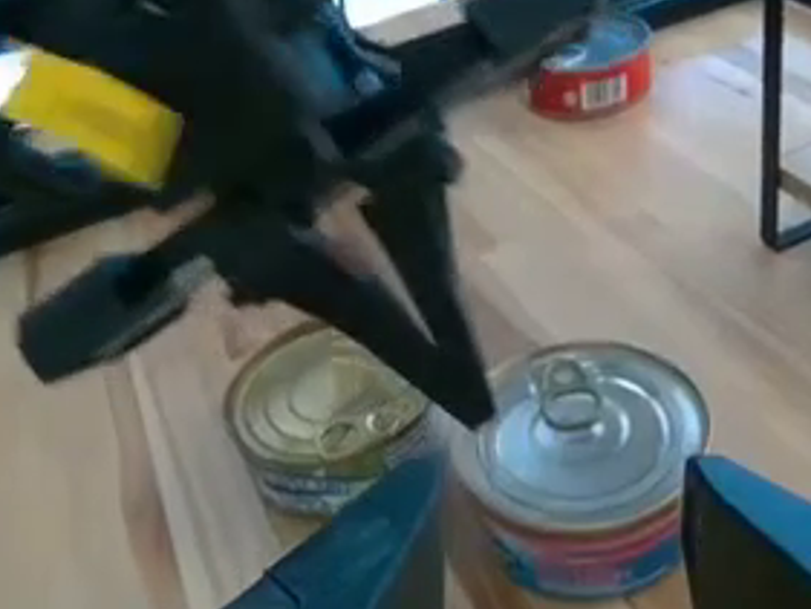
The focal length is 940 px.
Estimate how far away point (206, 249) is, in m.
0.245
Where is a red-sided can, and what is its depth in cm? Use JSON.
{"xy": [590, 82], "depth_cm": 55.9}
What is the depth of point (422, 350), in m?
0.261
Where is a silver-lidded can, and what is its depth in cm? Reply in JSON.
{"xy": [590, 443], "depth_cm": 29.6}
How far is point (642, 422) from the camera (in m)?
0.299
